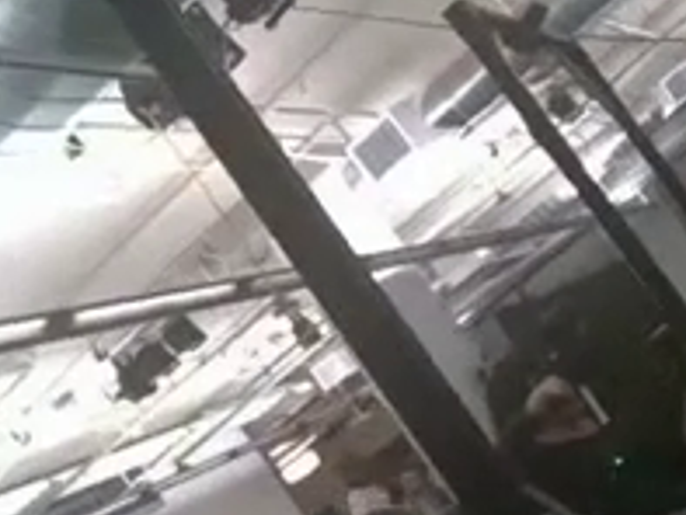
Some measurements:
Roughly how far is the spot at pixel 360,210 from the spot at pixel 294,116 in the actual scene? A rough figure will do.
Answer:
Just about 46 centimeters.
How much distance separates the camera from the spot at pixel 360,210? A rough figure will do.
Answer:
Its depth is about 463 centimeters.
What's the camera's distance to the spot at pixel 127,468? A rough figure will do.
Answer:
It's roughly 492 centimeters from the lens.
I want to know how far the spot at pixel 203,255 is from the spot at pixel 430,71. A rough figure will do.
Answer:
Around 122 centimeters, point to point.
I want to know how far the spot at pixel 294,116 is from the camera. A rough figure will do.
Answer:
That's 472 centimeters.
